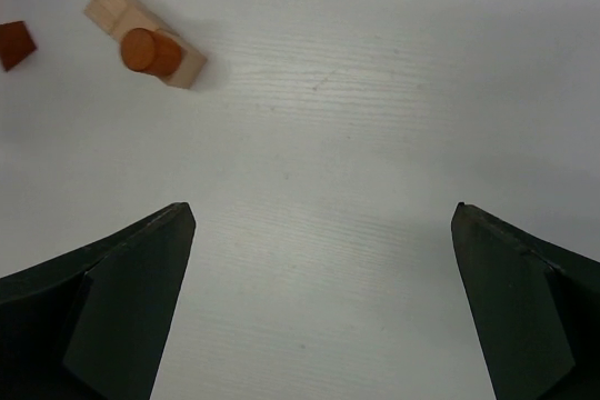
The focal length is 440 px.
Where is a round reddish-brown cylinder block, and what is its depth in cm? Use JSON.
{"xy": [149, 52], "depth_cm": 28.3}
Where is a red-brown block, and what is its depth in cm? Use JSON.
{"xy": [10, 39], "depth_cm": 36.6}
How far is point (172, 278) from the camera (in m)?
0.13
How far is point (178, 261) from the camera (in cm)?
13.5
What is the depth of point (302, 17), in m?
0.32
